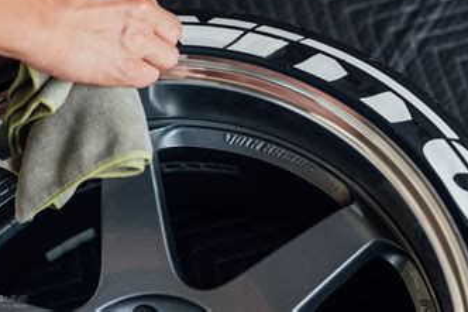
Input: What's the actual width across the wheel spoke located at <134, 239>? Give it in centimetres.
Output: The wheel spoke located at <134, 239> has a width of 6.0 centimetres.
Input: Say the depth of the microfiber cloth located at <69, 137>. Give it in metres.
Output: The microfiber cloth located at <69, 137> has a depth from the camera of 1.372 metres.
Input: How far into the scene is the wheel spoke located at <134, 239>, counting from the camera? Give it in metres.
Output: The wheel spoke located at <134, 239> has a depth from the camera of 1.431 metres.
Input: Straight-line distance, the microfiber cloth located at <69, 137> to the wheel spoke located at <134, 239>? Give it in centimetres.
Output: The microfiber cloth located at <69, 137> and the wheel spoke located at <134, 239> sit about 11.9 centimetres from each other.
